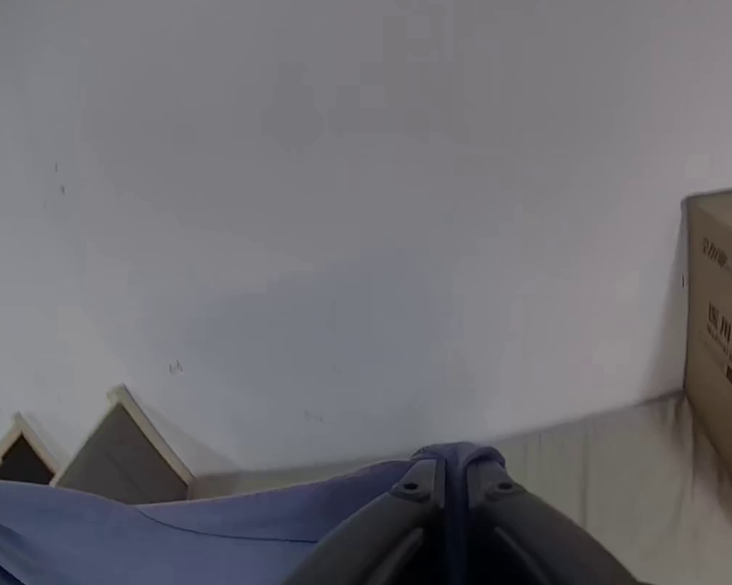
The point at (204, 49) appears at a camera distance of 67.2 cm.
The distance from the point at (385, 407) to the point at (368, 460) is 19.8 cm.
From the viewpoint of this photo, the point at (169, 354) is 102.2 cm away.
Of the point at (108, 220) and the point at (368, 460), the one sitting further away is the point at (368, 460).
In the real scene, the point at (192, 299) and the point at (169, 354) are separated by 20.5 cm, point to point.
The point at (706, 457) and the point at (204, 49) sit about 129.9 cm from each other.
